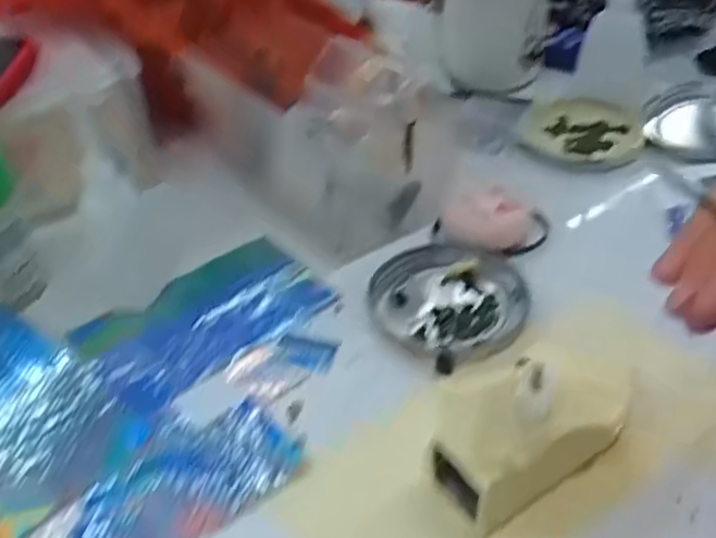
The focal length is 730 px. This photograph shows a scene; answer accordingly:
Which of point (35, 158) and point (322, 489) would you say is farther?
point (35, 158)

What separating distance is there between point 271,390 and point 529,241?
0.552 feet

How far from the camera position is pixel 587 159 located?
0.459 metres

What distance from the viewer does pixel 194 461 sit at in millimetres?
303

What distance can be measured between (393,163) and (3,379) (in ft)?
0.721

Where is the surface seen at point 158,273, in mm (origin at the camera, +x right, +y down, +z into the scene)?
(-111, 3, 403)

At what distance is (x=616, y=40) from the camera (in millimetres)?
534

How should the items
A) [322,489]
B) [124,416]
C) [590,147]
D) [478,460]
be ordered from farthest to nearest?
[590,147]
[124,416]
[322,489]
[478,460]

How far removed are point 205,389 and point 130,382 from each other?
36 millimetres

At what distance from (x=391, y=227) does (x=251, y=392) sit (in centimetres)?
12.4

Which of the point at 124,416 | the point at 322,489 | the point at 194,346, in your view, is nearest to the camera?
the point at 322,489

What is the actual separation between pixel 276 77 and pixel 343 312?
0.205 meters

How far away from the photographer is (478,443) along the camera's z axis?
0.858 feet

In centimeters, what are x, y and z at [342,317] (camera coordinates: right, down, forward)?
(-0.8, 2.4, 36.3)

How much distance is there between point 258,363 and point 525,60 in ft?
1.036

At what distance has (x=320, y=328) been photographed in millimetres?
361

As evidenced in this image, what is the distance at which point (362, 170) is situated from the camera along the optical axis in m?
0.391

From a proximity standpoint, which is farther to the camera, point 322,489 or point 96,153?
point 96,153

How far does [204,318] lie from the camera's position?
375mm

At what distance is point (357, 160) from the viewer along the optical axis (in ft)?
1.281

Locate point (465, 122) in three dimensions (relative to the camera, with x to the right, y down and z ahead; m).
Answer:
(0.072, -0.098, 0.485)

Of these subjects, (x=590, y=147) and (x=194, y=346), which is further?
(x=590, y=147)

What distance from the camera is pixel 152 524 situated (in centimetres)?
27.7
